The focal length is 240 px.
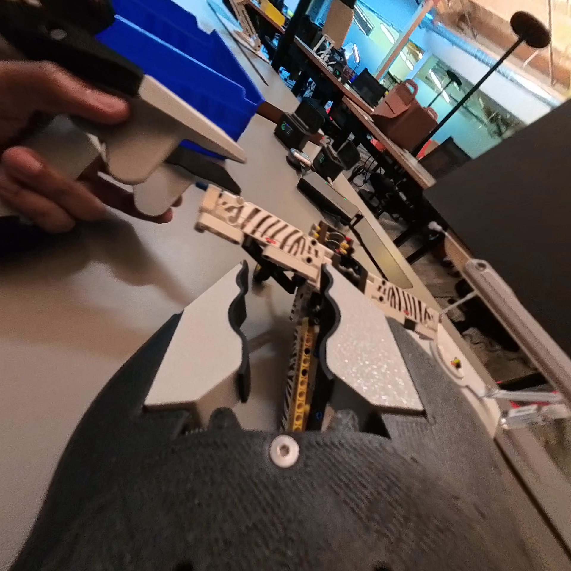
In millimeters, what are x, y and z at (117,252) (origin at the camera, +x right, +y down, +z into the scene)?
(-140, -28, 199)

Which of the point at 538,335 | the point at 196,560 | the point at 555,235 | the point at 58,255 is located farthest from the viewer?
the point at 555,235

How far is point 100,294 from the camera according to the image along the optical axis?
0.17 metres

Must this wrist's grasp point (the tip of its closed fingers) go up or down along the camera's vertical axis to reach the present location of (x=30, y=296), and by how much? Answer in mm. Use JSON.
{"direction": "down", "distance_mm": 21}

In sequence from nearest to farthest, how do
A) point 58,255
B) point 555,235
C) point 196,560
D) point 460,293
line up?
point 196,560, point 58,255, point 555,235, point 460,293

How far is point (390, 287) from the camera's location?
0.23m

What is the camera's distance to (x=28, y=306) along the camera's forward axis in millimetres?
148

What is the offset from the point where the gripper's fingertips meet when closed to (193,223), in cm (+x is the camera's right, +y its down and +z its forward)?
(-10.2, -5.4, 11.3)

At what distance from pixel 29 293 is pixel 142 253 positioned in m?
0.08

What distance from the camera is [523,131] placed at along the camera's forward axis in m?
0.31

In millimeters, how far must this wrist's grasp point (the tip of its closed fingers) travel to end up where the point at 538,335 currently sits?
297

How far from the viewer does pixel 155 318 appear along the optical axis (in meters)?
0.19

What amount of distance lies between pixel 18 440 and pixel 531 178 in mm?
518

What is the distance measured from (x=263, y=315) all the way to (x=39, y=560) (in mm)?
210

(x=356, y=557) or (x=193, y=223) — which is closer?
(x=356, y=557)

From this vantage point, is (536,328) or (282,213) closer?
(536,328)

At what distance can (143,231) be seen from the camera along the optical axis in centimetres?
22.4

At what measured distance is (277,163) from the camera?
49.1 centimetres

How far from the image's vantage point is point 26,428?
12.1cm

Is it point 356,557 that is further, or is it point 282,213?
point 282,213

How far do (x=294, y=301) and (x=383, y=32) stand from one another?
719.2 centimetres

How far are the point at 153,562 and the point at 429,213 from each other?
2157mm

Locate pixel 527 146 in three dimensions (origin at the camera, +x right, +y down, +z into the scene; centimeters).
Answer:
(31.1, -17.8, 30.8)

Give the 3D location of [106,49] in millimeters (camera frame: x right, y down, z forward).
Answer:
(-91, -120, 122)

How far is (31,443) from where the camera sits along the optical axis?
0.390 feet

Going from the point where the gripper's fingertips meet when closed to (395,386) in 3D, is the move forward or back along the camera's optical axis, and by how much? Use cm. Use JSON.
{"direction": "back", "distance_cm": 8.6}

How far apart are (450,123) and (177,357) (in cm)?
657.7
